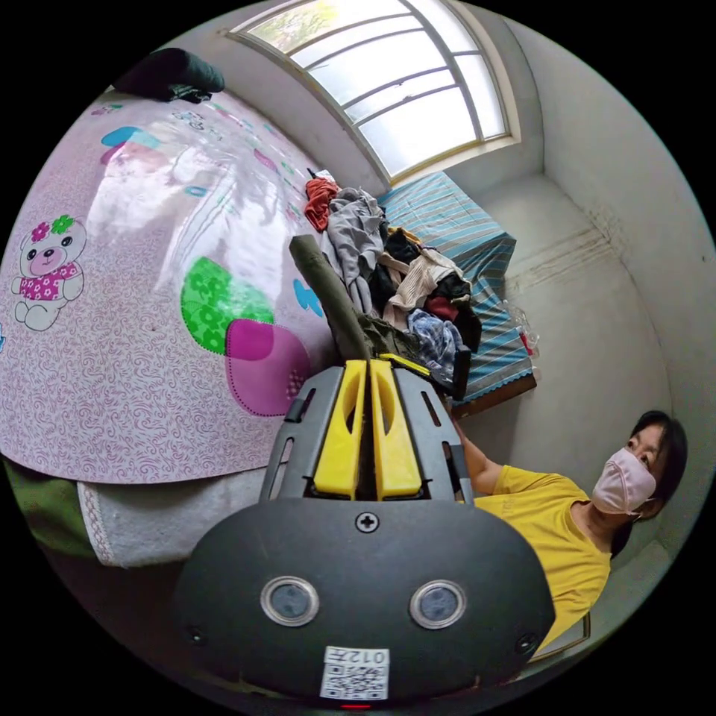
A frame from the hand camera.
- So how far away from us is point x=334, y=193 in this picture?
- 74.7 centimeters
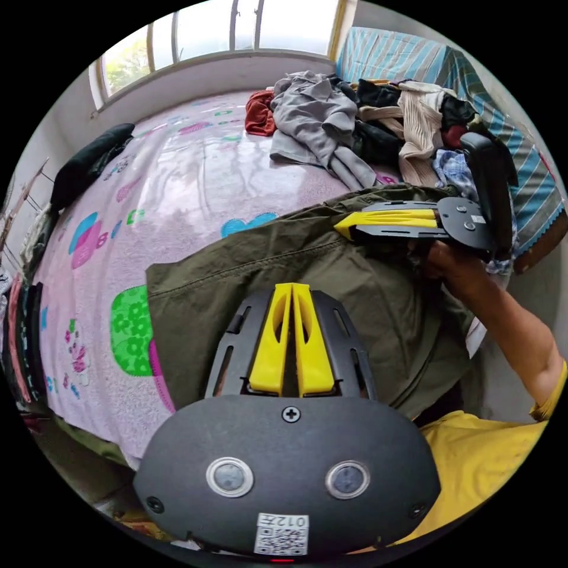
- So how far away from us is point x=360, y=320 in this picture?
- 17.3 centimeters
